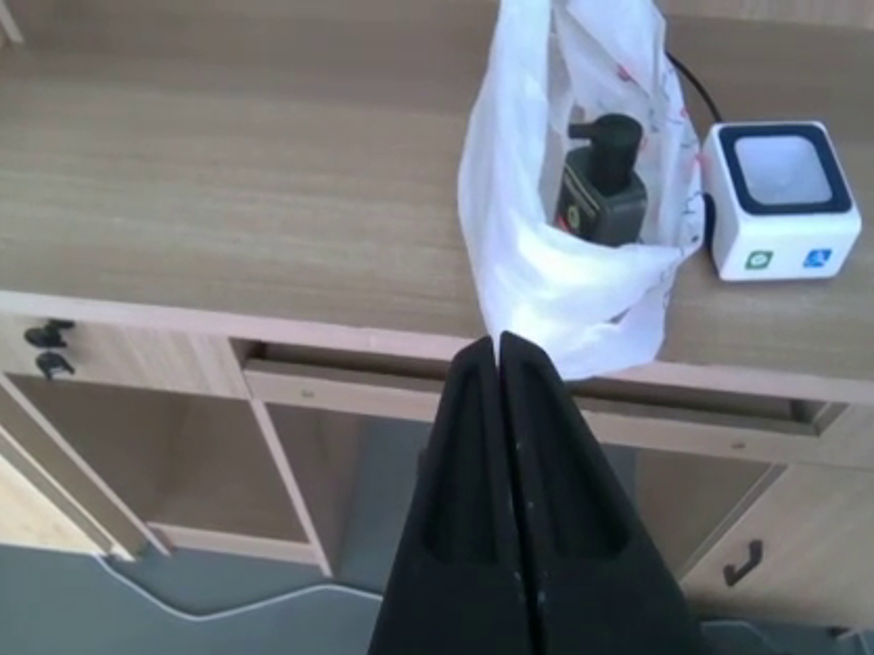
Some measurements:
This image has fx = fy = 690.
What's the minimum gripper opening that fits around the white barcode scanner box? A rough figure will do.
9 centimeters
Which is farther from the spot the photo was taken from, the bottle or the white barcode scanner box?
the white barcode scanner box
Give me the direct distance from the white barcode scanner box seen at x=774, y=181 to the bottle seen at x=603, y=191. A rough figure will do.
15 centimeters
